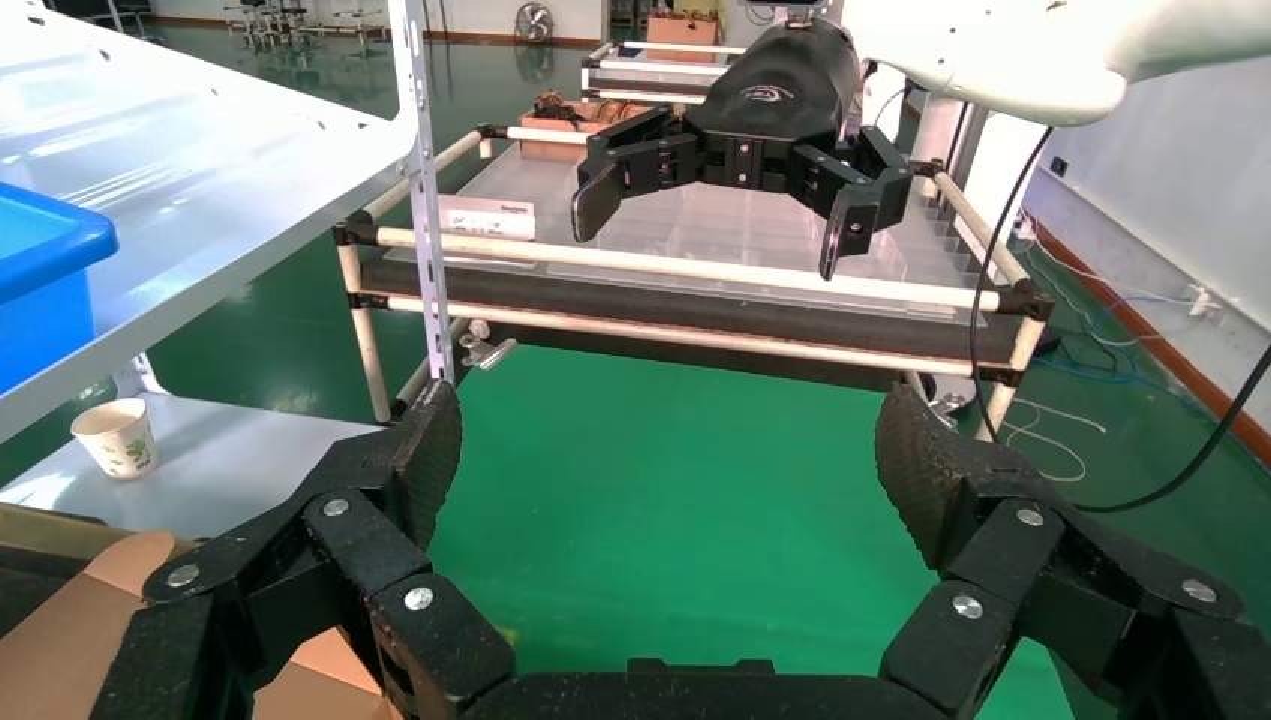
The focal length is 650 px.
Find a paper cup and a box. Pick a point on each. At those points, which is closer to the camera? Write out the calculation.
Paper cup: pixel (117, 440), depth: about 74.5 cm
Box: pixel (77, 615), depth: about 40.2 cm
Depths: 40.2 < 74.5
Closer to the camera: box
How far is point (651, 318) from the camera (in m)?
1.025
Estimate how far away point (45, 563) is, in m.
0.613
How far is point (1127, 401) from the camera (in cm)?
222.5
